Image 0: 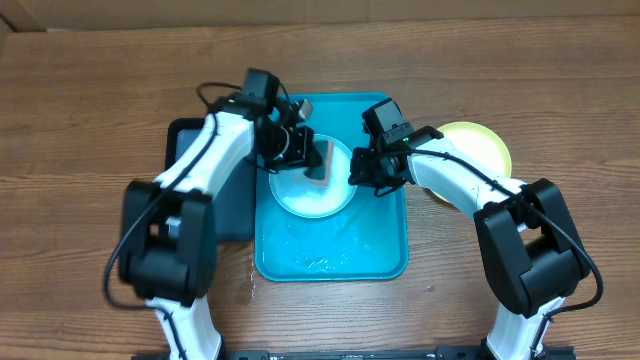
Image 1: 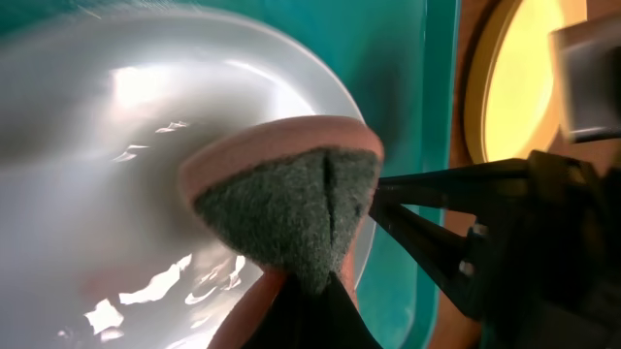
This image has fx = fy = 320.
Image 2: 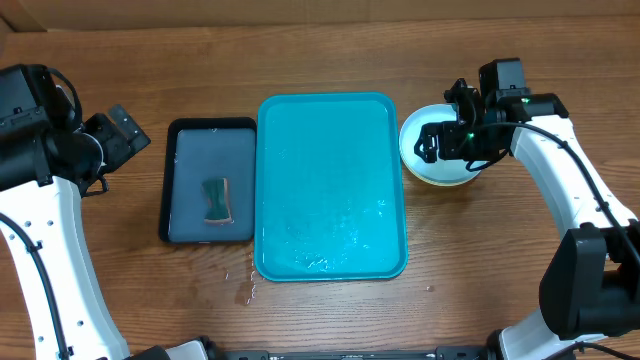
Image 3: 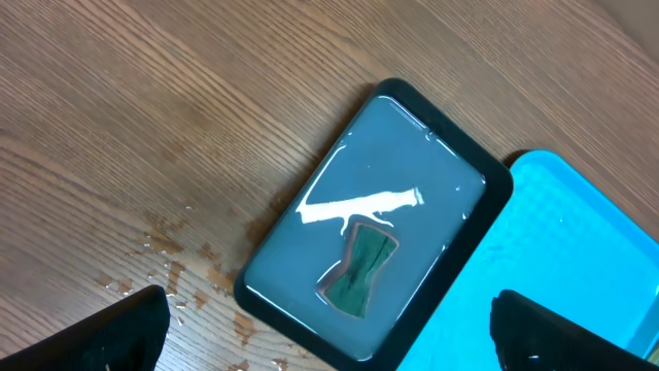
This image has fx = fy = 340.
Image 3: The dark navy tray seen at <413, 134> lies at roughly 37.1 centimeters from the camera.
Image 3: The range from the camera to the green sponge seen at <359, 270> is 34.3 centimeters.
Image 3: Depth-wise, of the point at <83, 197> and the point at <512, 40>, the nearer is the point at <83, 197>.
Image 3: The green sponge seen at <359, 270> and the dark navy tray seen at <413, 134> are 15.9 centimeters apart.
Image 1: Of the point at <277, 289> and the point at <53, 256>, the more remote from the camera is the point at <53, 256>.
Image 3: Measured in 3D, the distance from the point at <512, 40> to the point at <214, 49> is 34.6 centimeters.
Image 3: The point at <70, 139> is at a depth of 31.4 centimeters.
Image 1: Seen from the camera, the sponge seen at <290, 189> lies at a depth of 9.0 centimeters.
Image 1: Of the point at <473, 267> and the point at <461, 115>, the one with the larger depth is the point at <461, 115>.
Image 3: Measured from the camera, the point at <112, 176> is 32.1 centimeters away.
